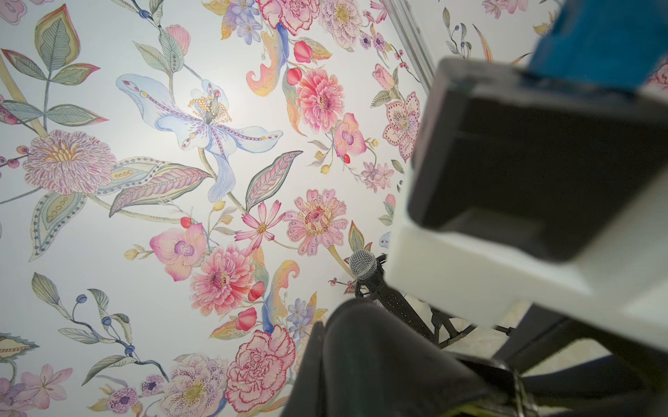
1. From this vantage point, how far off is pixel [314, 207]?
~52.4 cm
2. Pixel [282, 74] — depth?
~49.3 cm
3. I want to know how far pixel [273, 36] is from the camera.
~48.5 cm
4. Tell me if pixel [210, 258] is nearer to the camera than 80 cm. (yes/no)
yes
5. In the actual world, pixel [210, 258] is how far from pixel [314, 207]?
~22.5 cm
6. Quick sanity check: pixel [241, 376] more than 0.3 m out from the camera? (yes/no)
yes
